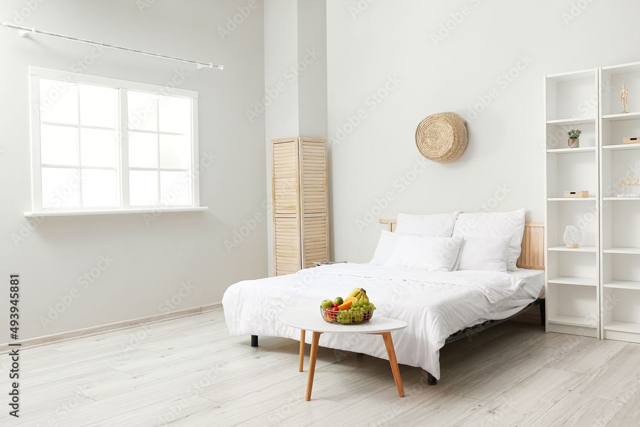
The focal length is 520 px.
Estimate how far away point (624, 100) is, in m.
3.986
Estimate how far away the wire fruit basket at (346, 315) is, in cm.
282.8
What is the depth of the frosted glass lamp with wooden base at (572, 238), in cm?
412.9
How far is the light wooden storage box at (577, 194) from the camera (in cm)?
409.0
